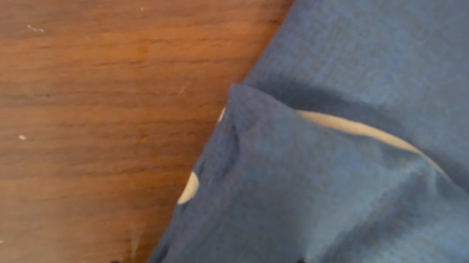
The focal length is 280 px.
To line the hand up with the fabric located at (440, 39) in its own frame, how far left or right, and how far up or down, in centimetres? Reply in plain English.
In the end effector's frame, pointing the fingers straight at the fabric located at (440, 39) calls for a shift of 7.4cm right and 6.3cm up.
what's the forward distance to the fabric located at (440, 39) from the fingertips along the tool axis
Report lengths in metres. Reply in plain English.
Along where the gripper points, the separation between its tips and the fabric located at (440, 39) is 0.024m.
